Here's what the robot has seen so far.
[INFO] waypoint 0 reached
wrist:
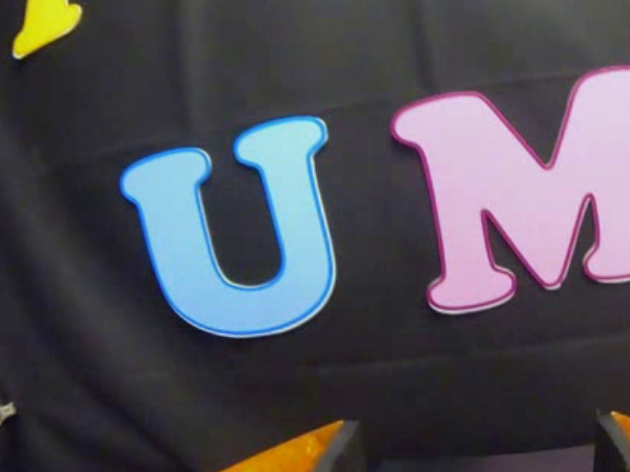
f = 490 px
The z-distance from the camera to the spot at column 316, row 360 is 67.8 centimeters.
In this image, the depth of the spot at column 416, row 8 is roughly 54.9 centimeters.
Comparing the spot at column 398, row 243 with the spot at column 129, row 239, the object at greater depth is the spot at column 129, row 239.
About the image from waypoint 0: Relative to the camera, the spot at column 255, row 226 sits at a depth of 66.6 centimeters.
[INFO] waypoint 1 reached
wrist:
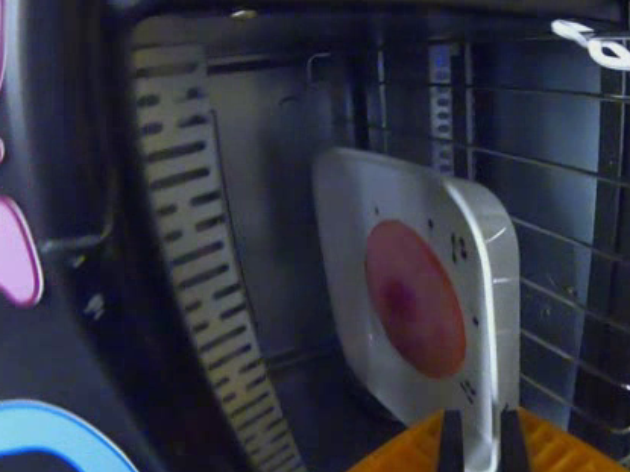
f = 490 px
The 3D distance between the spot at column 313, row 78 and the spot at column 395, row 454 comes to 24.8 centimeters.
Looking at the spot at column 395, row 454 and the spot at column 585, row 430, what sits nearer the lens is the spot at column 395, row 454.
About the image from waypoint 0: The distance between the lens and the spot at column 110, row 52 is 69.5 centimeters.
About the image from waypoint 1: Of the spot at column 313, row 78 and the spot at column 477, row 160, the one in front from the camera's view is the spot at column 477, row 160.
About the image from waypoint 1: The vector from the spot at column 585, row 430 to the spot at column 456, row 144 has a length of 16.0 centimeters.
